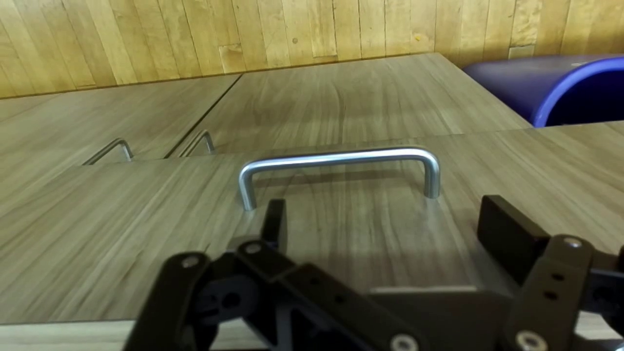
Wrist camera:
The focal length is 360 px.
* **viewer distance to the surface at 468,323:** 8.2 centimeters
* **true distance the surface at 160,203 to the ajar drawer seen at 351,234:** 12.3 centimeters
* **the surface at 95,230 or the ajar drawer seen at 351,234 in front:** The ajar drawer seen at 351,234
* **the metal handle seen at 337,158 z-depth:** 18.7 centimeters
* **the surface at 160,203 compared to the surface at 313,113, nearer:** The surface at 160,203
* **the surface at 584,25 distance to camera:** 81.3 centimeters
